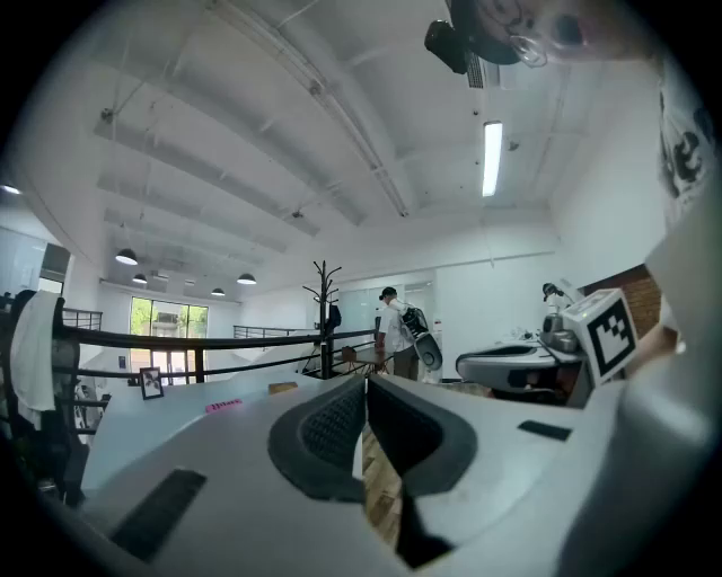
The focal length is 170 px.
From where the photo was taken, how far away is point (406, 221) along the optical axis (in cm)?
354.3

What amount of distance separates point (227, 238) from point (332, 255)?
10.342 ft

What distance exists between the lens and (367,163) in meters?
2.176

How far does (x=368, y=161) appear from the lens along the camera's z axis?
84.75 inches

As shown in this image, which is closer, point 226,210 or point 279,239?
point 226,210

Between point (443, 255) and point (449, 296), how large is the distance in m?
0.814

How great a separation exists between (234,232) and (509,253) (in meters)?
6.288

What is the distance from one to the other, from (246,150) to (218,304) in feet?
19.687

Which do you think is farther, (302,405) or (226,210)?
(226,210)

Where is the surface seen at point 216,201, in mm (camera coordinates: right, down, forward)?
(-3247, -1956, 2785)

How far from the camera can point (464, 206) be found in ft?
9.872

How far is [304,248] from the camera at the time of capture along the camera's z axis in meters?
4.791

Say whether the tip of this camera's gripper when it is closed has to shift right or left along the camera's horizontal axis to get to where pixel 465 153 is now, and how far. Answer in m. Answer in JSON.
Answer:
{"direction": "right", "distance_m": 1.517}

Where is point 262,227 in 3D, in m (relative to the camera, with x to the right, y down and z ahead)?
(-2.708, -1.680, 3.999)

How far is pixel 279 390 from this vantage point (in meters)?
0.784

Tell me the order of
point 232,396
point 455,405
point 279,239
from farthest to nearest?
point 279,239
point 232,396
point 455,405

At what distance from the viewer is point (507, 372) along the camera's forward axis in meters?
0.123

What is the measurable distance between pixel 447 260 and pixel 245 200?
4.240 m

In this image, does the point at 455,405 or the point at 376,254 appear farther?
the point at 376,254

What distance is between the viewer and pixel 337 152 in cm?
219.9

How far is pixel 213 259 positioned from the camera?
15.209 ft

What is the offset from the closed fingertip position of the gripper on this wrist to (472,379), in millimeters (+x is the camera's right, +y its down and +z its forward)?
(109, 43, 43)

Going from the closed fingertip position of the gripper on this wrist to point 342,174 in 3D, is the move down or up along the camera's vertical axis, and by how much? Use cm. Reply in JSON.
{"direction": "up", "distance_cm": 210.0}

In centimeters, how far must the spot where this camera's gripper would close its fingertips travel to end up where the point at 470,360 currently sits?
12.3

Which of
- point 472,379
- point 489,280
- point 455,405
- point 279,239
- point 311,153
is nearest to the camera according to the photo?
point 455,405

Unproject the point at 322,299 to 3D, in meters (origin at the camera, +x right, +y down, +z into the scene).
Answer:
(-0.383, 0.087, 1.534)

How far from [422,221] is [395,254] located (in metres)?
0.921
